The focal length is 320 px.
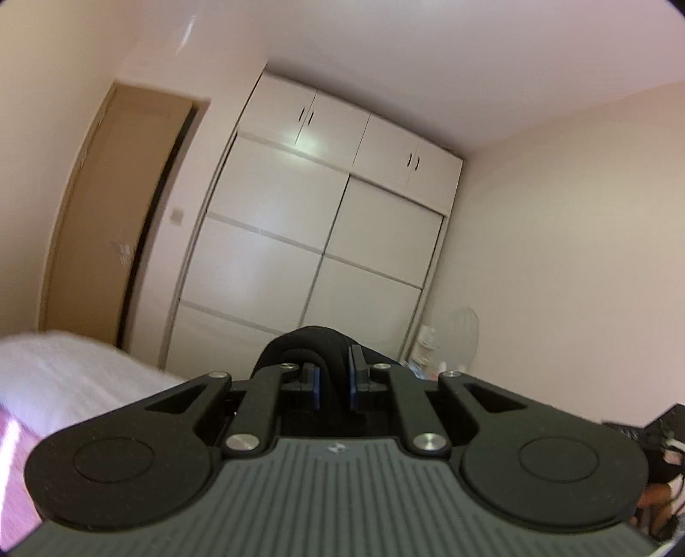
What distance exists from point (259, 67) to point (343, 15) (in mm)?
827

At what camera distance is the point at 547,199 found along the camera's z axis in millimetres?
1515

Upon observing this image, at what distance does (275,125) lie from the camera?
6.789 ft

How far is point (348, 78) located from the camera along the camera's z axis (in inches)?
80.02

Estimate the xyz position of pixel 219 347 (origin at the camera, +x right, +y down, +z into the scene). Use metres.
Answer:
(-0.826, 0.509, 2.071)

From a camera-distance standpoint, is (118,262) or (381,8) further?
(118,262)

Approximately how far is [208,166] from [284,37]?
104.8 cm

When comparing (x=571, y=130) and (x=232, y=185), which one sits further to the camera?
(x=232, y=185)

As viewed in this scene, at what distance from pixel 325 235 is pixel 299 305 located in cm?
50.5

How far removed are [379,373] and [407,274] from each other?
228.1 centimetres

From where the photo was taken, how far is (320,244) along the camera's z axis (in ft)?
7.14

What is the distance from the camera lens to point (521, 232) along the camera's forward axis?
1.65m

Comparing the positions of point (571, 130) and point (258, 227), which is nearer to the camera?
point (571, 130)

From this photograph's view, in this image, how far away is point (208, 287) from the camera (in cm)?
201.8

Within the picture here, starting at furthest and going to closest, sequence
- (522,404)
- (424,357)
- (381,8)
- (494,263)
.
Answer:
(424,357), (494,263), (381,8), (522,404)

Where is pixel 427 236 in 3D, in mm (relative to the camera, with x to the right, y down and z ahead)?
(672, -285, 2371)

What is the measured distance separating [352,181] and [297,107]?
27.18 inches

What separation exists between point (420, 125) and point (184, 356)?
2494 mm

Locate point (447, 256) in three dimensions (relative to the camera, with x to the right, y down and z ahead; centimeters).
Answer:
(81.1, -13.2, 230.4)

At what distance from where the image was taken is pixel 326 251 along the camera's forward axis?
2191 millimetres

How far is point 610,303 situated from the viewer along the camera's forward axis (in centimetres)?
98.8

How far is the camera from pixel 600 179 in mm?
1158

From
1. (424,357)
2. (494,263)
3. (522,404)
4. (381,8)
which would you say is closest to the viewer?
(522,404)
